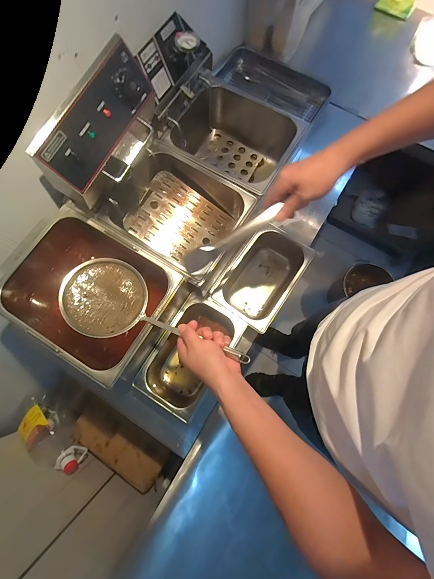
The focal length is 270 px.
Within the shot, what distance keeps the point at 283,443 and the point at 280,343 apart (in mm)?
1119

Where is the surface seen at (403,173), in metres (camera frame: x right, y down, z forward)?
(0.835, -0.518, 1.197)

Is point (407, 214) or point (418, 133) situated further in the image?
point (407, 214)

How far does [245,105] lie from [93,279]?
0.65 m

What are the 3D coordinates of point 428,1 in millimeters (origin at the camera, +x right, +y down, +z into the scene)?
(769, -1045, 974)

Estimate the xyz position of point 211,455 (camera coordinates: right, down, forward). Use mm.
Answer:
(-15, 416, 673)

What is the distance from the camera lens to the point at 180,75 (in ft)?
2.19

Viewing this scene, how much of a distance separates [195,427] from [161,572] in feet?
1.02

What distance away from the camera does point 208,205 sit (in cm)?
76.5

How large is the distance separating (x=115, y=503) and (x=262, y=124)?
133.1 centimetres

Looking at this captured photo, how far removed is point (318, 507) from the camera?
315 mm

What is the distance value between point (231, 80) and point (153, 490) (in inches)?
61.87

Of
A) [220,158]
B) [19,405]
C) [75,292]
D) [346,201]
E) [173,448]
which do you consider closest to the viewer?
[75,292]

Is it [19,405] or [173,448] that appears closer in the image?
[173,448]

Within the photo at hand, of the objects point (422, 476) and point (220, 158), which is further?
point (220, 158)

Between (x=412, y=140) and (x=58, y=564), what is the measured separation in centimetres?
114.8

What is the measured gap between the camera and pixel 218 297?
0.67 m

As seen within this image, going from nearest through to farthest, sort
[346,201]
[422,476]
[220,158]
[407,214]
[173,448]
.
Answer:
[422,476] < [173,448] < [220,158] < [407,214] < [346,201]

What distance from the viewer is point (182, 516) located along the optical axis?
2.090 ft

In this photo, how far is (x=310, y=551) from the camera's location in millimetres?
299

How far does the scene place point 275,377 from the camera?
141.5cm

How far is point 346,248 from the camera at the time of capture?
1609 mm

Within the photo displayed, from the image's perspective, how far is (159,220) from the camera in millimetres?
741
